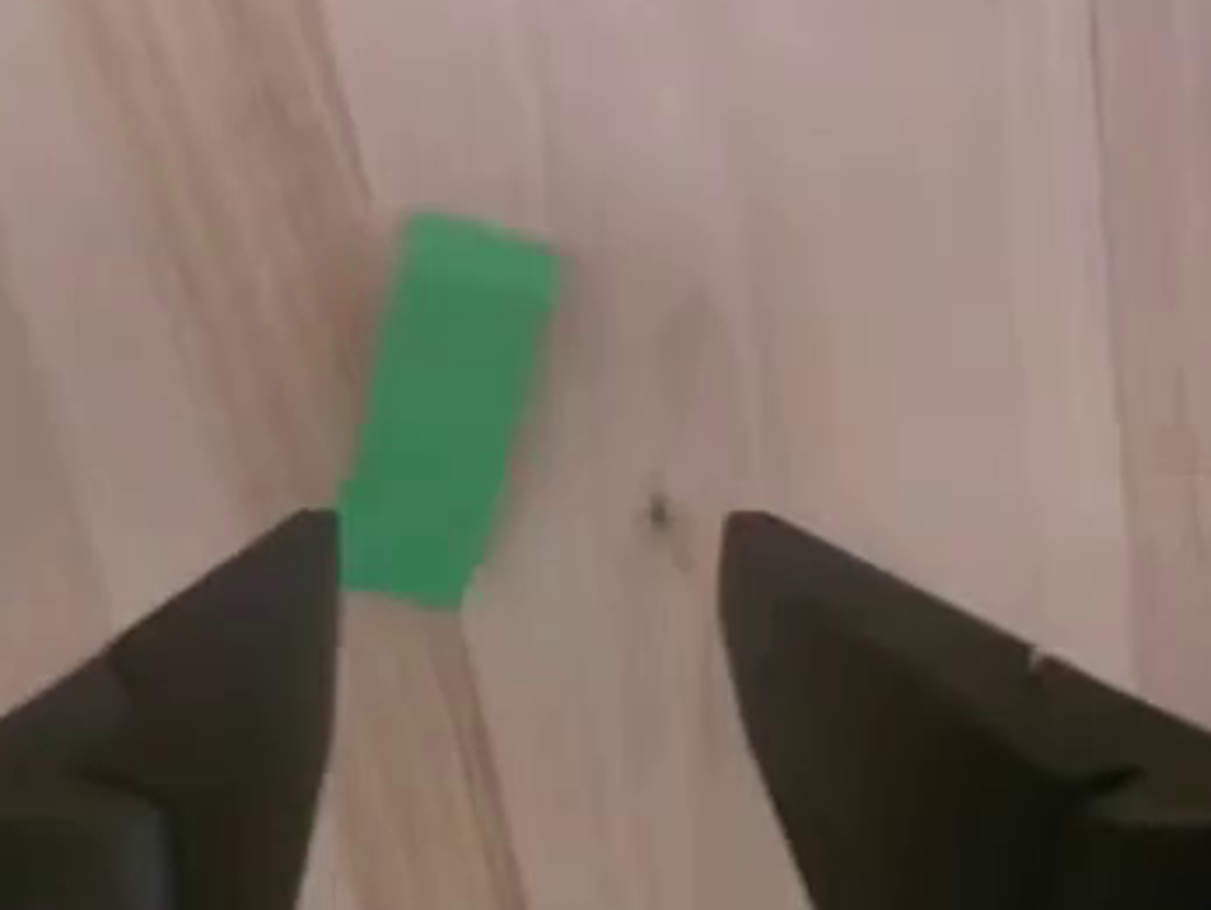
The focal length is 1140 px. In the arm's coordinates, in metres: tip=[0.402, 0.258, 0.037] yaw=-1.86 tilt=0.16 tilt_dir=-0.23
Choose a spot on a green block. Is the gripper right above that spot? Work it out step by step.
Green block: pixel (474, 288)
Going straight down, the gripper lands at: (527, 452)
Gap right in the image ~ -0.008 m
Gap up in the image ~ 0.022 m
Image right, in the arm's axes = (cos(yaw), sin(yaw)) = (cos(-1.86), sin(-1.86)) = (-0.285, -0.958)
Image up, in the arm's axes = (-sin(yaw), cos(yaw)) = (0.958, -0.285)
Move = gap right * image right + gap up * image up = -0.008 * (-0.285, -0.958) + 0.022 * (0.958, -0.285) = (0.023, 0.001) m
Target = tip + move = (0.402, 0.258) + (0.023, 0.001) = (0.425, 0.259) m
Length of the move = sqrt(0.023**2 + 0.001**2) = 0.023 m
Lined up (within 0.02 m)? 0.023 >= 0.02, so no
